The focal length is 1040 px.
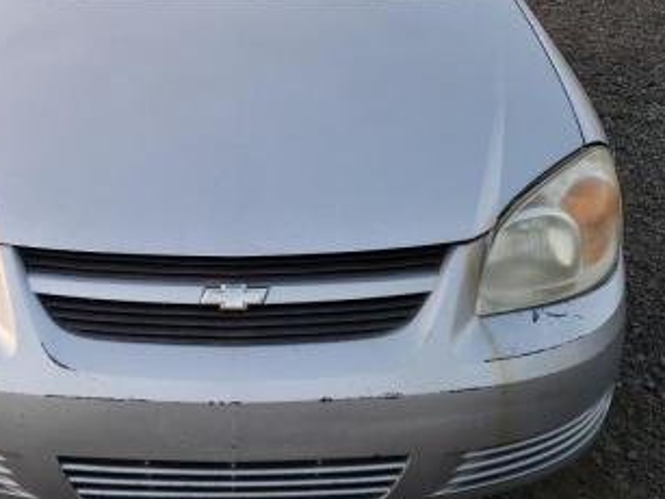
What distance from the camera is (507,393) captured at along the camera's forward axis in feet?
6.55

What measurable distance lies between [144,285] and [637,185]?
3055 millimetres

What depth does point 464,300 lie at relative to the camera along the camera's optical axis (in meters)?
1.99

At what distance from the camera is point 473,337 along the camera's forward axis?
6.52 feet

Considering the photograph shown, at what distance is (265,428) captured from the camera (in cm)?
189

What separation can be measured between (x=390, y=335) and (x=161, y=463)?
0.48 meters

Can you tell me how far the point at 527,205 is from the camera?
6.87 feet

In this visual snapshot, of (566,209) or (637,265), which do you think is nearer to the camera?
(566,209)

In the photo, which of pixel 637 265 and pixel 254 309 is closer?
pixel 254 309

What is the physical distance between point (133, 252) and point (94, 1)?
3.41 feet

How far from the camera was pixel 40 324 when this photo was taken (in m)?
1.90

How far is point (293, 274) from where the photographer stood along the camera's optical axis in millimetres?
1935

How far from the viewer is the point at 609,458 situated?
9.10ft

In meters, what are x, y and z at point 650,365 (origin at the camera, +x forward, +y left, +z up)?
(3.17, -0.93, -0.33)

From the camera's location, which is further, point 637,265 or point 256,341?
point 637,265

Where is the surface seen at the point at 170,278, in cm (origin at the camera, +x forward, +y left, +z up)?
(191, 30, -5)

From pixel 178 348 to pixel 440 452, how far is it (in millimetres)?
527

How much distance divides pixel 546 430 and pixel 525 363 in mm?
178

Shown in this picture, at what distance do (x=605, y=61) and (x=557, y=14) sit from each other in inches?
51.1

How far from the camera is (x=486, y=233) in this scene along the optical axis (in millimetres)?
2016

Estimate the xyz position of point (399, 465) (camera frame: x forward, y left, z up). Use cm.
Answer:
(200, -12, -40)
